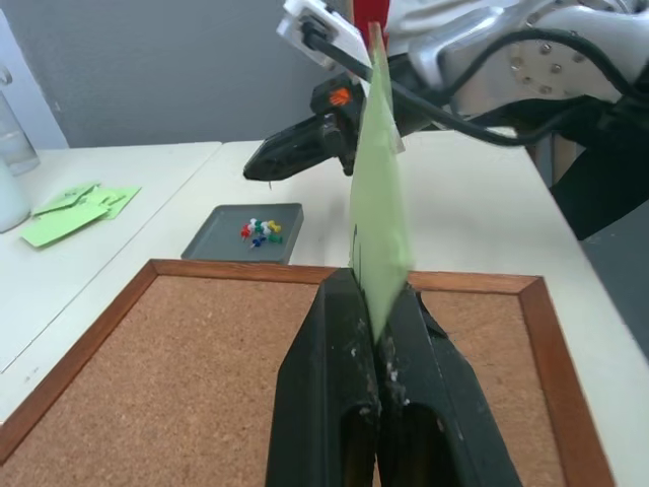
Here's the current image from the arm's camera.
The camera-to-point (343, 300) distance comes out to 2.9 in.
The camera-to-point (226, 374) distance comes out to 8.9 in.
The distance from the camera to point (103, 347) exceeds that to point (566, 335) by 1.4 in.
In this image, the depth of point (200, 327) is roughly 10.2 in.
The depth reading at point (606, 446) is 6.7 in.
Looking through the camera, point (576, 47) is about 8.5 in away.
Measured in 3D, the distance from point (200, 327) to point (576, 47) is 10.9 in.
